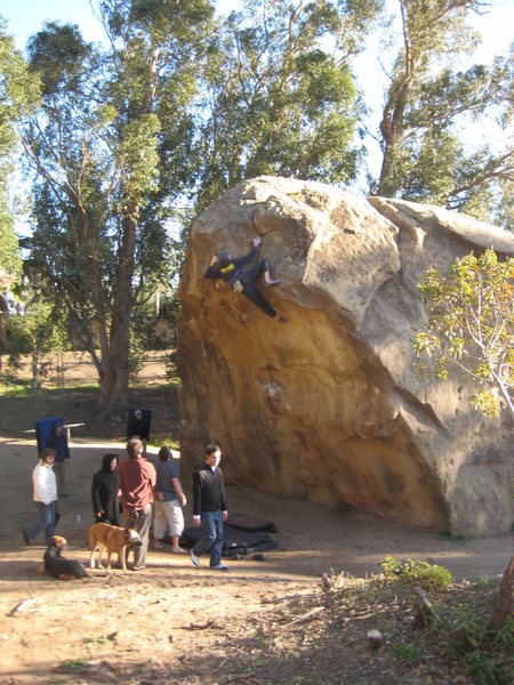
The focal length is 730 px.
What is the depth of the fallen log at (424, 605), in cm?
557.0
